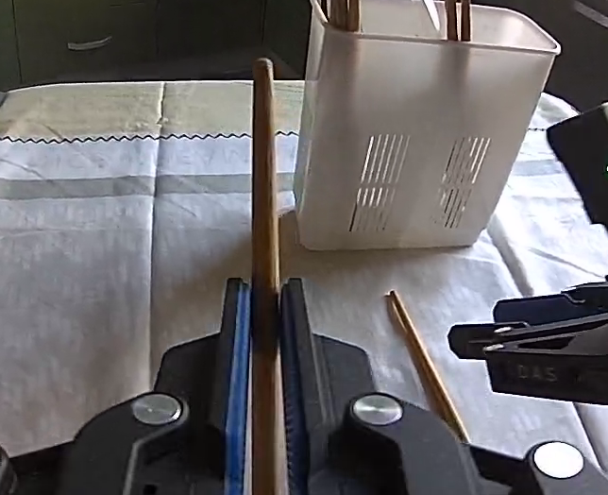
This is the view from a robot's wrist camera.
Q1. I need the actual distance from the white holder at pixel <418, 141> to the chopstick at pixel <264, 385>, not the on-screen one. (Unit: cm)
A1. about 23.5 cm

Q2. Say how far point <81, 166> is from point <509, 317>. (Unit: cm)
A2. about 31.8 cm

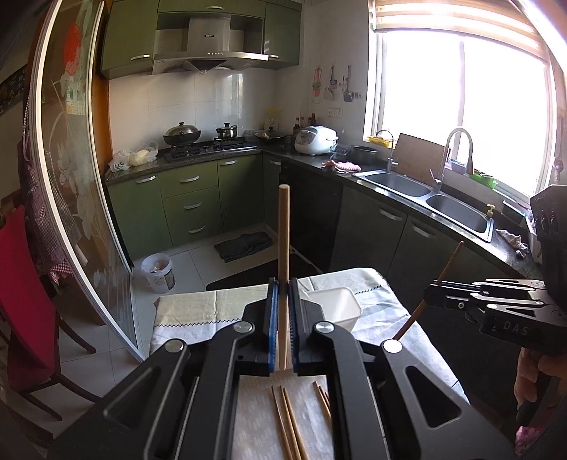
Q3. I need the actual distance from the white bucket at pixel <158, 269> to the double sink at pixel <425, 195>, not the on-screen one. (Unit: cm)
A3. about 177.7 cm

Q4. Say how far point <282, 291> is from the light wooden chopstick at pixel <284, 248>. (Unit: cm)
A4. about 2.6 cm

